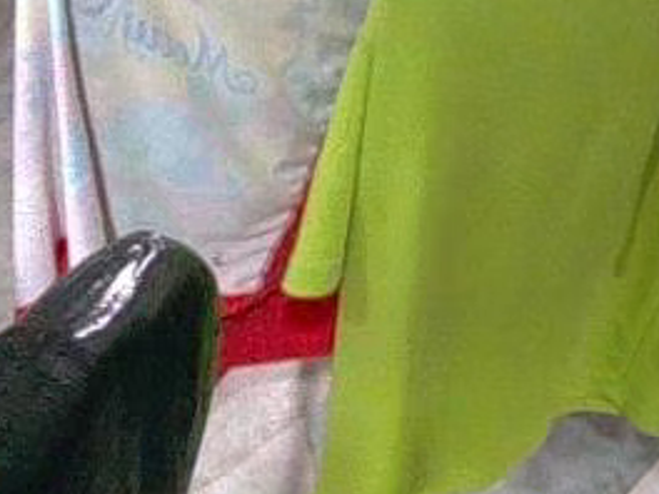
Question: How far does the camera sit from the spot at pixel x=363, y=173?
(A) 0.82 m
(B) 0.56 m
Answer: B

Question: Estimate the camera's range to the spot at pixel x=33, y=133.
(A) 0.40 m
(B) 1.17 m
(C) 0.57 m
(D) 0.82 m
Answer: C

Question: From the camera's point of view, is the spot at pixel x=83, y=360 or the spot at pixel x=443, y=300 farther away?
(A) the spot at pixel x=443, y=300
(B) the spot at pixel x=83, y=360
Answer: A

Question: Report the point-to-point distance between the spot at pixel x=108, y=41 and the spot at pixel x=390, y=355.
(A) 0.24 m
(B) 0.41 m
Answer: A

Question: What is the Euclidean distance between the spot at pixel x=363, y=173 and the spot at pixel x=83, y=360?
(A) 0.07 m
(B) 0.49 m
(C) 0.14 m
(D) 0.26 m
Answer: B

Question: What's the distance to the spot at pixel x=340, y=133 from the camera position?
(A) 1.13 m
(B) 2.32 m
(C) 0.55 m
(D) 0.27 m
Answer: C

